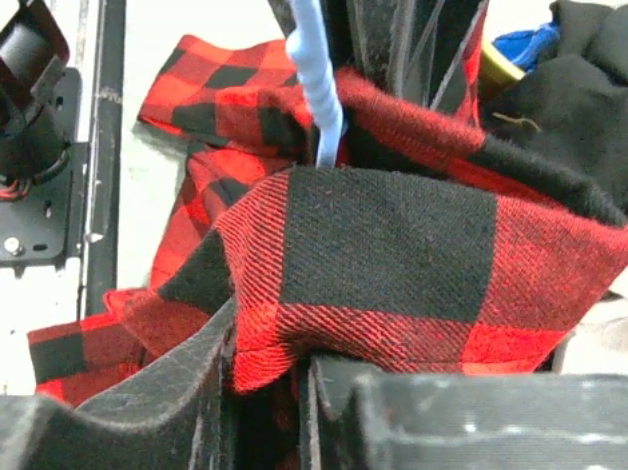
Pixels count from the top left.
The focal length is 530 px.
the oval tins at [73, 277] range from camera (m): can't see any oval tins
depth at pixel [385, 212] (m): 0.10
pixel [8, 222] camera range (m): 0.40
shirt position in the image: [393, 261]
